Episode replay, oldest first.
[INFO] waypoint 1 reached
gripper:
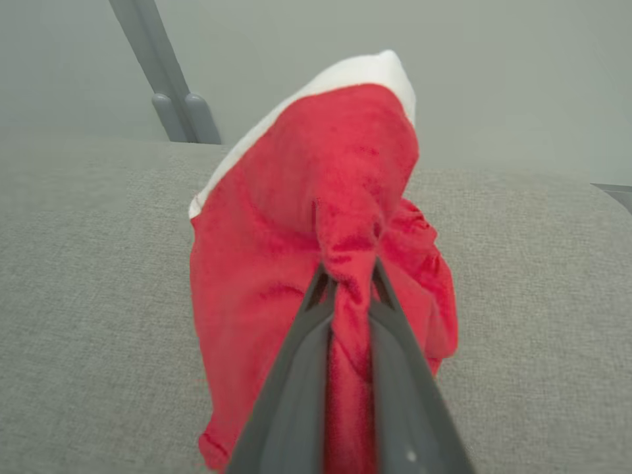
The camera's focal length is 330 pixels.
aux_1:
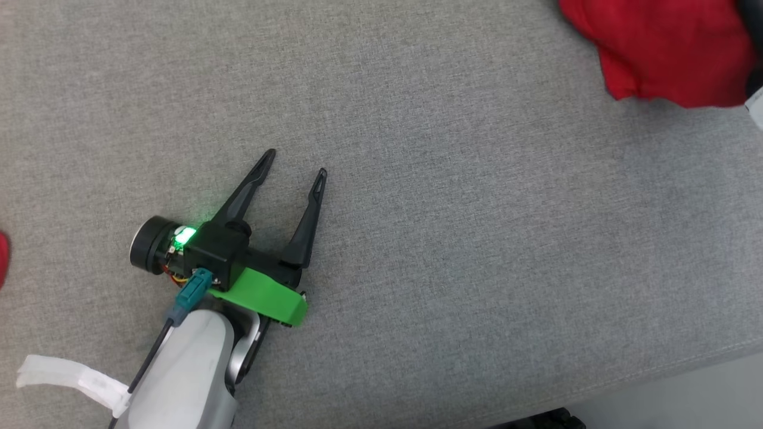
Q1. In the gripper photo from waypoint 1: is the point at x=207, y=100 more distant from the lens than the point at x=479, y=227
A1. Yes

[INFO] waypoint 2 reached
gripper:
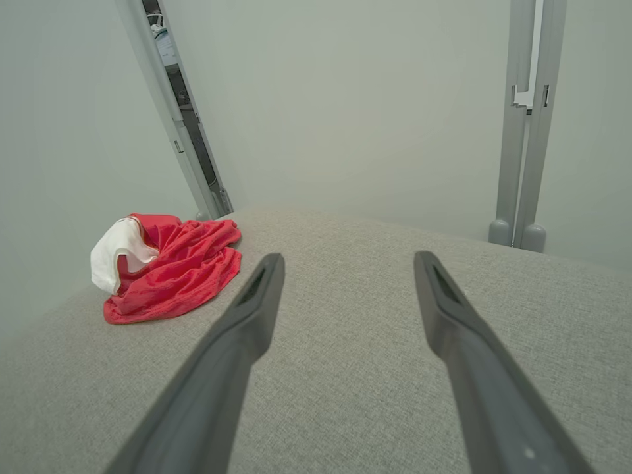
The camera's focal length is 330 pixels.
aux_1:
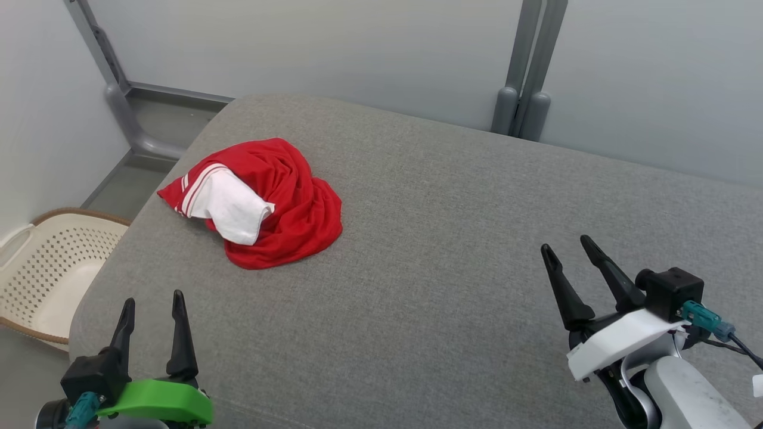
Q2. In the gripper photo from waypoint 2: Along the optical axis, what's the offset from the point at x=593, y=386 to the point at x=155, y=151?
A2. 71.0 centimetres

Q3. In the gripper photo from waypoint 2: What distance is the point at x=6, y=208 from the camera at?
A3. 71.6 centimetres

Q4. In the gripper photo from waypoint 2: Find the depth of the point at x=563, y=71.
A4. 48.5 centimetres

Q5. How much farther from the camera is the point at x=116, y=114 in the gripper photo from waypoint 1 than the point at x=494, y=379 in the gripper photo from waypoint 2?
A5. 60.1 centimetres

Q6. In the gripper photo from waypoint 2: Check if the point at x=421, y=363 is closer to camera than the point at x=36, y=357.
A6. Yes

